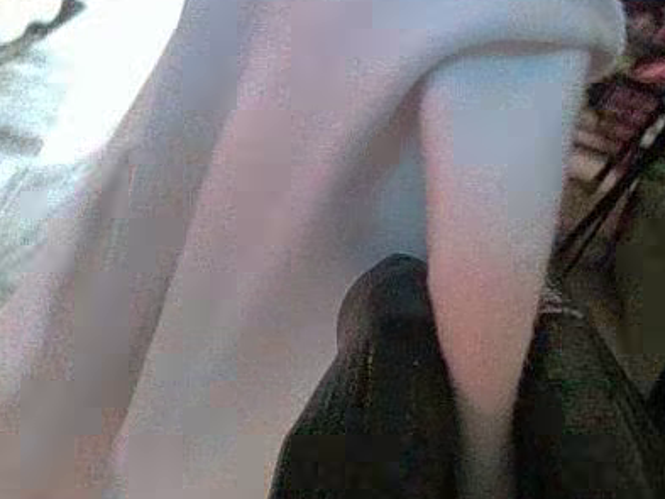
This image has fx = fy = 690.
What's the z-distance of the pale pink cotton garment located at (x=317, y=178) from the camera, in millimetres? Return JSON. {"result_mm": 96}
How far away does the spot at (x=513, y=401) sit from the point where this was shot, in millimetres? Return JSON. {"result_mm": 63}
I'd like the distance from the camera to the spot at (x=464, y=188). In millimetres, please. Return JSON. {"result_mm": 68}
